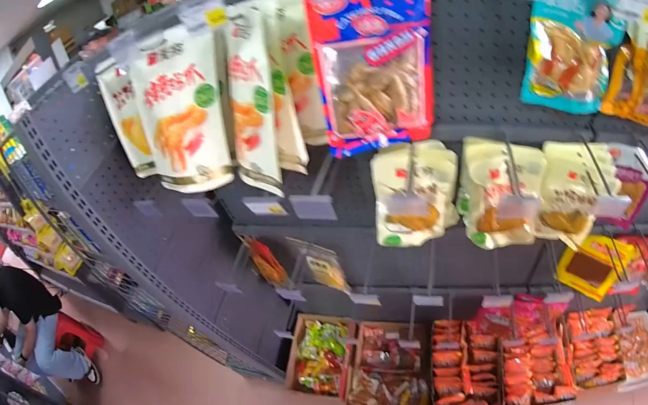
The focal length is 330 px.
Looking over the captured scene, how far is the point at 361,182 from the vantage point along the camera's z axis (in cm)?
74.1

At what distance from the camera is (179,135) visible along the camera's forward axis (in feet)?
1.515

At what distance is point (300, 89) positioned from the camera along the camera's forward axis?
46.3cm

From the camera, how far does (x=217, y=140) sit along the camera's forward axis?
47.4cm

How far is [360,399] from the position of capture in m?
1.150

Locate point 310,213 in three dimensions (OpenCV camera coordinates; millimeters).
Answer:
(-20, 16, 497)

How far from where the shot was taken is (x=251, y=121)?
40.9cm

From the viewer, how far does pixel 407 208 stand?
60.5 cm

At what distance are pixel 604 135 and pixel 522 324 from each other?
2.394 feet

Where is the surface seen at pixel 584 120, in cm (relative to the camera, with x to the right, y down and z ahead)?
(48.9, -16.9, 46.7)

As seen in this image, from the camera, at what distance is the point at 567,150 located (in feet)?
1.515

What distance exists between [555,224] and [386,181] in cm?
36.2

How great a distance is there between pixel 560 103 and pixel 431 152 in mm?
244

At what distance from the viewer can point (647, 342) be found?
866mm

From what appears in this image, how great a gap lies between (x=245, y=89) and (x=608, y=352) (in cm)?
151.8

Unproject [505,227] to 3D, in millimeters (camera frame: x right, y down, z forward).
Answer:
(346, 47, 559)

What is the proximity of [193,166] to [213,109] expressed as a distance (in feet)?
0.299
